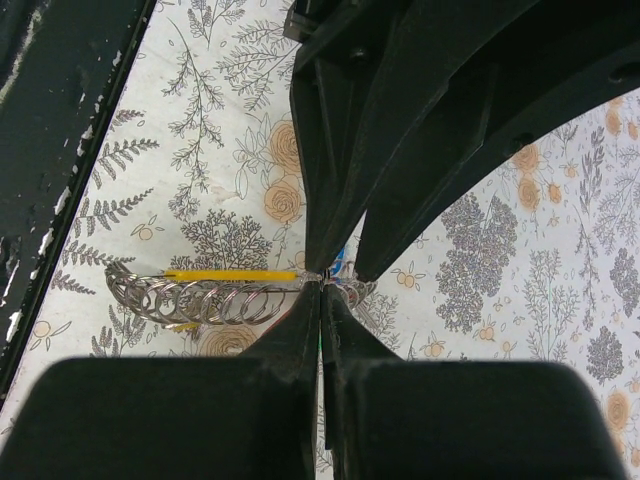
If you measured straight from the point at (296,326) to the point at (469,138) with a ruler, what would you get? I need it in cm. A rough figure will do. Approx. 8 cm.
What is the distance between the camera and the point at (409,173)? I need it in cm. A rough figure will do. Approx. 15 cm.
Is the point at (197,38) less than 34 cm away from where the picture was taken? Yes.
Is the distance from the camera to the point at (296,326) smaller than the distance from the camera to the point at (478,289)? Yes.
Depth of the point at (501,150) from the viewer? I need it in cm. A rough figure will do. Approx. 13 cm.
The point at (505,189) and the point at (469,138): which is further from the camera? The point at (505,189).
